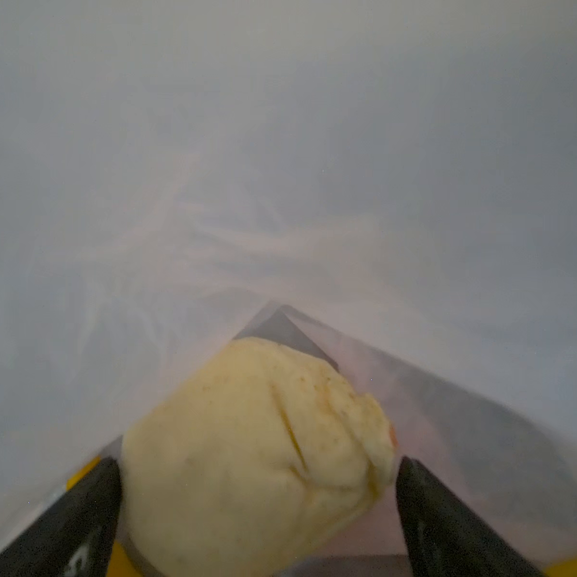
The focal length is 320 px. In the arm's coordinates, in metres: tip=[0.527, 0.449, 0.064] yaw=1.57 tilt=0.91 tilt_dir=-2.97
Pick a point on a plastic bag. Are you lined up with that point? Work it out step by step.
Plastic bag: pixel (458, 175)
Spot straight below the gripper: (257, 472)
Error right in the image ~ 0.096 m
Error up in the image ~ 0.124 m
Image right, in the arm's axes = (cos(yaw), sin(yaw)) = (cos(1.57), sin(1.57)) = (0.001, 1.000)
Image up, in the arm's axes = (-sin(yaw), cos(yaw)) = (-1.000, 0.001)
Move = error right * image right + error up * image up = 0.096 * (0.001, 1.000) + 0.124 * (-1.000, 0.001) = (-0.124, 0.096) m
Target = tip + move = (0.527, 0.449) + (-0.124, 0.096) = (0.403, 0.545) m
Distance to move = sqrt((-0.124)**2 + 0.096**2) = 0.157 m
Lined up (within 0.02 m)? 0.157 >= 0.02, so no
